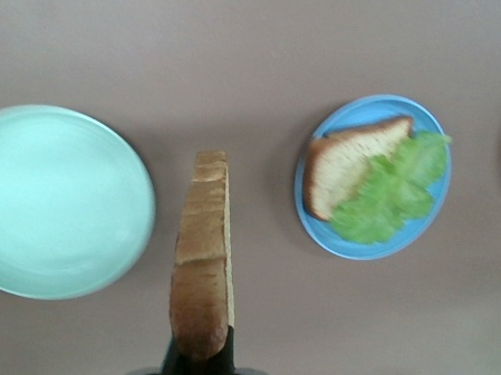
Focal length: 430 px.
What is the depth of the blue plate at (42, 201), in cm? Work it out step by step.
Physical span ≈ 20.2 cm
Opposite edges: (42, 106), (42, 298)
Apparent span = 298 − 106 = 192 px
Distance from the camera = focal length × physical span ÷ apparent span = 430 × 20.2 ÷ 192 = 45.2 cm
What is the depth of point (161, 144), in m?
0.458
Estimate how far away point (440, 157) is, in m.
0.492
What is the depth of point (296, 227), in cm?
52.7
